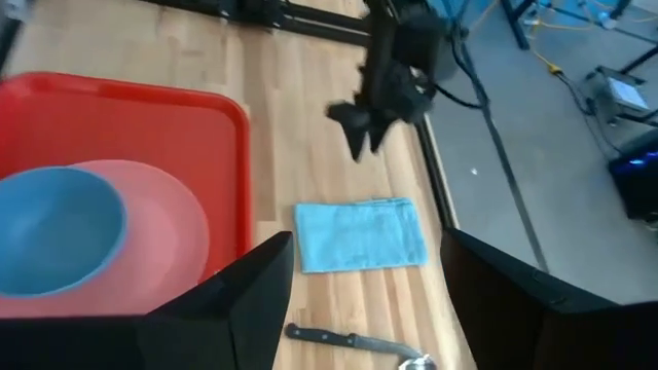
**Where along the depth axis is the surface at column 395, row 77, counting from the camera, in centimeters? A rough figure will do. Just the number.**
47

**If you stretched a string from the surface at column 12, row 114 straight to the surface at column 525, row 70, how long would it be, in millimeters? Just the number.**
3213

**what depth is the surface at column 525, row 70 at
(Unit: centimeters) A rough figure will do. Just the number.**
278

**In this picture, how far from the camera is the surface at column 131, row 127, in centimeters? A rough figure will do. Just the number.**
52

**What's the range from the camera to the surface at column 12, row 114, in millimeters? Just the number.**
469

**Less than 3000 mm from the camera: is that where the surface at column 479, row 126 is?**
yep

